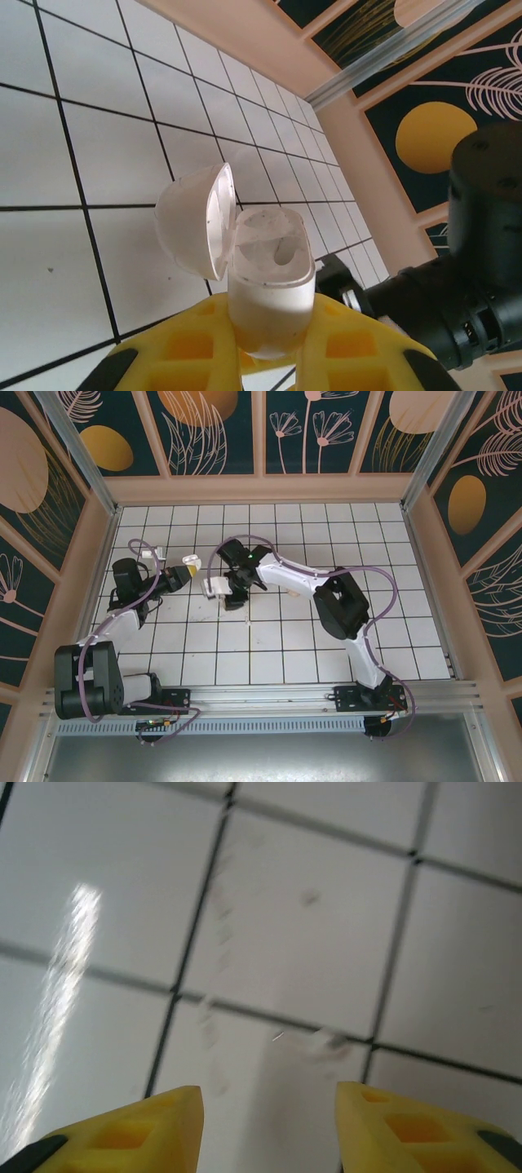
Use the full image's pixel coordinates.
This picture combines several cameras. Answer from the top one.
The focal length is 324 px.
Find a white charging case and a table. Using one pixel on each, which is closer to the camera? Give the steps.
White charging case: at (270, 285), depth ≈ 6.7 cm
Table: at (98, 146), depth ≈ 27.9 cm
Depths: 6.7 < 27.9
Closer to the camera: white charging case
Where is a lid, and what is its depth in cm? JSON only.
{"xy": [192, 220], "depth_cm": 6.8}
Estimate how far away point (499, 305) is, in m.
0.167
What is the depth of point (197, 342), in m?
0.070
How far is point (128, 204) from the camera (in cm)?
27.9
